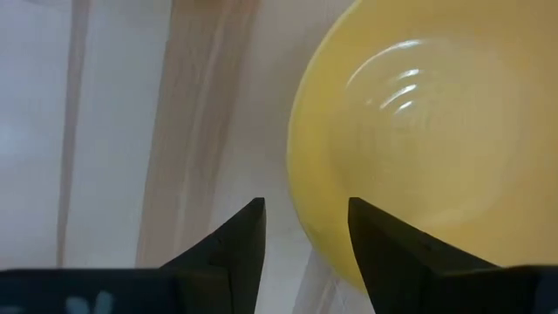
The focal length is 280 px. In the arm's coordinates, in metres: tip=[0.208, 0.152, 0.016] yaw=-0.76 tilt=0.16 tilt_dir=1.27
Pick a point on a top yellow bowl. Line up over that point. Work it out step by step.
Top yellow bowl: pixel (423, 132)
Spot straight below the gripper: (307, 207)
Gap right in the picture ≈ 0.052 m
Gap up in the picture ≈ 0.026 m
Picture right, in the arm's axes = (cos(yaw), sin(yaw)) = (cos(-0.76), sin(-0.76)) = (0.725, -0.689)
Picture up, in the arm's axes = (-sin(yaw), cos(yaw)) = (0.689, 0.725)
Move = gap right · picture right + gap up · picture up = 0.052 · (0.725, -0.689) + 0.026 · (0.689, 0.725) = (0.056, -0.017) m
Goal = tip + move = (0.208, 0.152) + (0.056, -0.017) = (0.264, 0.135) m
Distance to move = √(0.056² + (-0.017)²) = 0.059 m
Lined up to begin with (within 0.02 m)? 0.059 ≥ 0.02, so no
